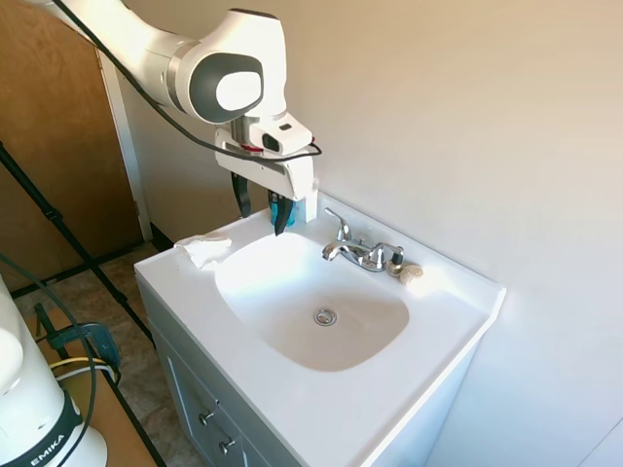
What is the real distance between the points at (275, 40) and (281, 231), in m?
0.31
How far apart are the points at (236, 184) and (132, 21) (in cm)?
29.4
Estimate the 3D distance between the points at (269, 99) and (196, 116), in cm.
11.1
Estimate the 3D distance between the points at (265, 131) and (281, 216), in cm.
15.5
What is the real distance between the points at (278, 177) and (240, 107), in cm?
14.0
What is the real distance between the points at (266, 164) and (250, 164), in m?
0.04
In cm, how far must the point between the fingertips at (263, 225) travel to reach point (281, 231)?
5.1
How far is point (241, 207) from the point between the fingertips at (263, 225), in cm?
5.2
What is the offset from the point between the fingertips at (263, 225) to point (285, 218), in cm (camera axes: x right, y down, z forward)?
4.5, -1.1, -4.7
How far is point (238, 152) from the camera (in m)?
0.64
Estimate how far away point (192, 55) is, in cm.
44.9
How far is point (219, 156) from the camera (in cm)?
67.2
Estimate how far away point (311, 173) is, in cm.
59.1
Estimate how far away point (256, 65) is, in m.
0.48
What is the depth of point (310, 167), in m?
0.58
